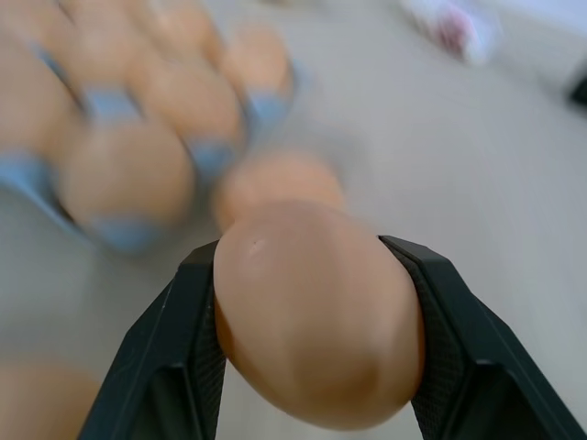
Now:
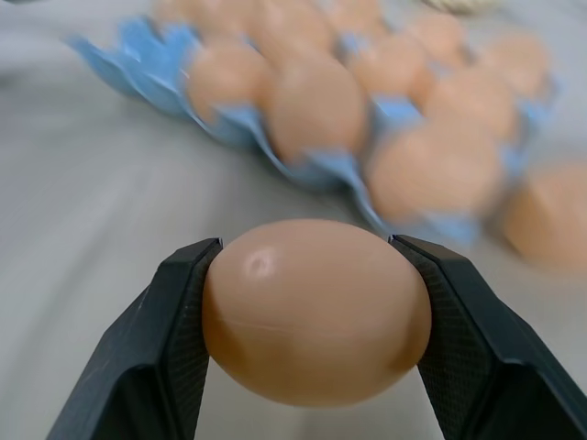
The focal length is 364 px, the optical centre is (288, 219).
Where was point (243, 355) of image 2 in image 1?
moved
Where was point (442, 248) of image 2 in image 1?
on the gripper
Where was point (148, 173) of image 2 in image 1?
out of view
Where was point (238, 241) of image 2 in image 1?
moved
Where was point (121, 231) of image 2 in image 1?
out of view
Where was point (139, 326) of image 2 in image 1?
on the gripper
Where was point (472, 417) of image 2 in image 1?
on the gripper
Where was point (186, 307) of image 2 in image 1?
on the gripper
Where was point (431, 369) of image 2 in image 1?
on the gripper
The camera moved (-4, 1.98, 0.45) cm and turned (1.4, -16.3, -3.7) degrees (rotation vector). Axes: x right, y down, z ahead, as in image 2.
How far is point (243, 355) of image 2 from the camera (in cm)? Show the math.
Match in image 1: it moved, so can't triangulate
Depth ≈ 7.0 cm
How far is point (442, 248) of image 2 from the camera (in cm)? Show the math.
Match in image 1: it moves with the camera, so can't triangulate
Depth ≈ 8.6 cm
